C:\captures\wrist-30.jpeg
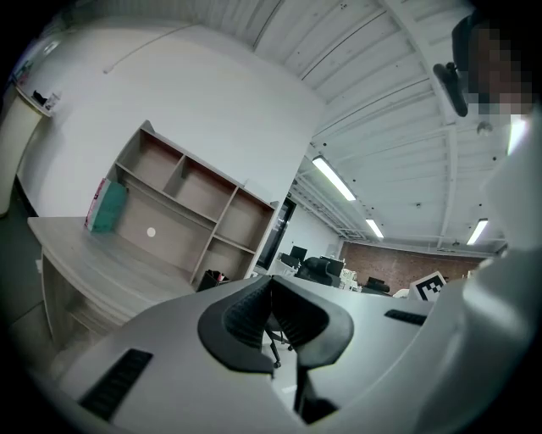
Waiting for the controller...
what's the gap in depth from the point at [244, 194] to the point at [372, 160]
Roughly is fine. About 102 cm.
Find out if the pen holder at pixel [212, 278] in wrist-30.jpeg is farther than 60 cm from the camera No.
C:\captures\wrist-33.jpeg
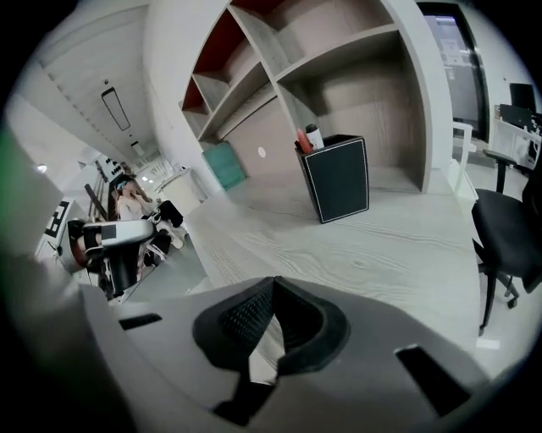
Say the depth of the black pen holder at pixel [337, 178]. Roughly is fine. About 16 cm.
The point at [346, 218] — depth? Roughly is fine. About 19 cm.
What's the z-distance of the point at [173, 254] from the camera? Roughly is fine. About 143 cm.
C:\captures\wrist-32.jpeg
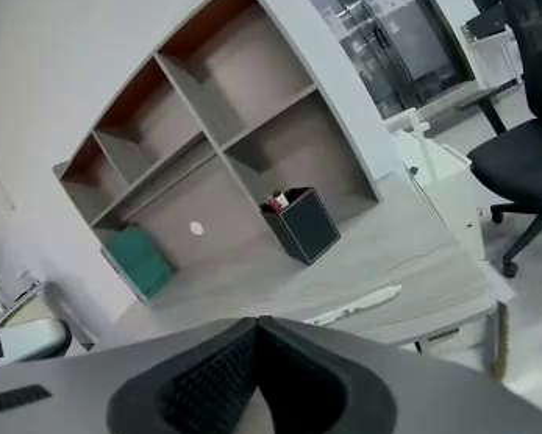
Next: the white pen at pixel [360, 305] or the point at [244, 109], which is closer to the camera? The white pen at pixel [360, 305].
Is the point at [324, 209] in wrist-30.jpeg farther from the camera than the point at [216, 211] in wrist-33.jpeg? Yes.
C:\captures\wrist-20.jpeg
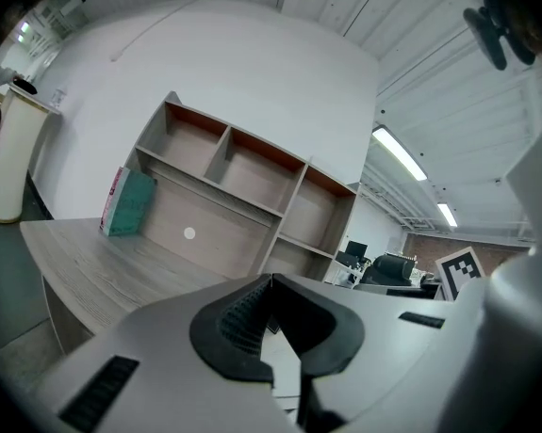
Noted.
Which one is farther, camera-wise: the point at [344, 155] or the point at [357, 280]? The point at [357, 280].
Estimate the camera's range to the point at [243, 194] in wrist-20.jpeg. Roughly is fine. About 57 cm.
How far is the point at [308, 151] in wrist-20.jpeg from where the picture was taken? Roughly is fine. About 61 cm.
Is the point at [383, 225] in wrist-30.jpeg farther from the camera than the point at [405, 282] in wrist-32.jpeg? Yes.
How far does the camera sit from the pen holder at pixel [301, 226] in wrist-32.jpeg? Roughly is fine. About 41 cm.
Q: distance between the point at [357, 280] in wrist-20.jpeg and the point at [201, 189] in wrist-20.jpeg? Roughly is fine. About 318 cm.
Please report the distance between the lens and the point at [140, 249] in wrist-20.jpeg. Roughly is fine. About 41 cm.
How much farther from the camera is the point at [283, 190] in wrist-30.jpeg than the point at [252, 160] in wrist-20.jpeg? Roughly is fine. 34 cm.
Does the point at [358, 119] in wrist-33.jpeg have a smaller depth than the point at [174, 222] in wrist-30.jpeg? Yes.
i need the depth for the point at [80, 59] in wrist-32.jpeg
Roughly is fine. About 58 cm.
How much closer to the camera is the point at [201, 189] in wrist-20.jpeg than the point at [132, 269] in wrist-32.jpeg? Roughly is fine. 21 cm.
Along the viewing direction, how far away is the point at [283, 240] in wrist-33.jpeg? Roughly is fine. About 22 cm.
